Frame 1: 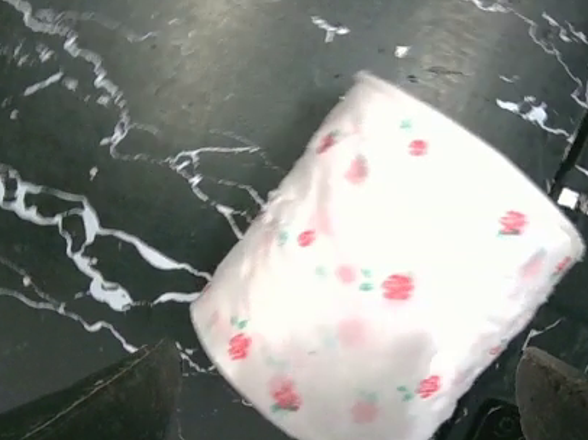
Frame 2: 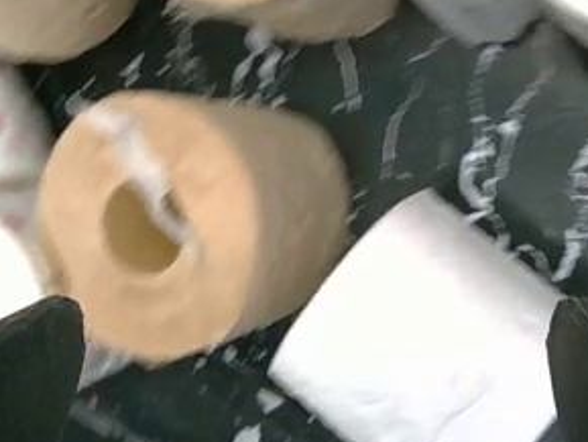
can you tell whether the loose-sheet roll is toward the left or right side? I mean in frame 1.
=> right
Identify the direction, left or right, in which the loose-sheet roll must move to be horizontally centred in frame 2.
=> right
